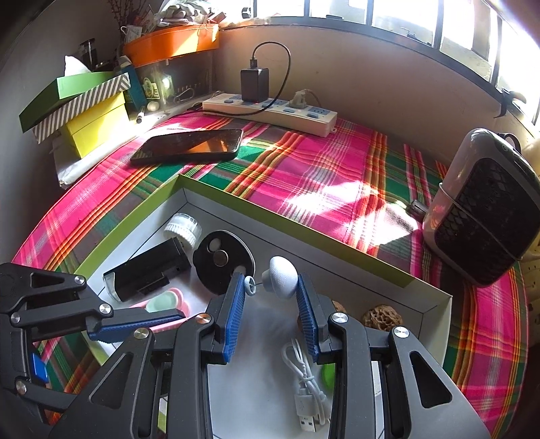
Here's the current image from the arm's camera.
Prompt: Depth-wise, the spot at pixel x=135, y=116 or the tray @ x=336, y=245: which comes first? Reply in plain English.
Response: The nearer one is the tray @ x=336, y=245.

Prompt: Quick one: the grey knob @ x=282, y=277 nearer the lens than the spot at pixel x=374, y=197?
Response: yep

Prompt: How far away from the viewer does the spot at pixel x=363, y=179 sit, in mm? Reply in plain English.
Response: 229 mm or so.

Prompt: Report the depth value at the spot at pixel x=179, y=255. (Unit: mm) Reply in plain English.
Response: Approximately 129 mm.

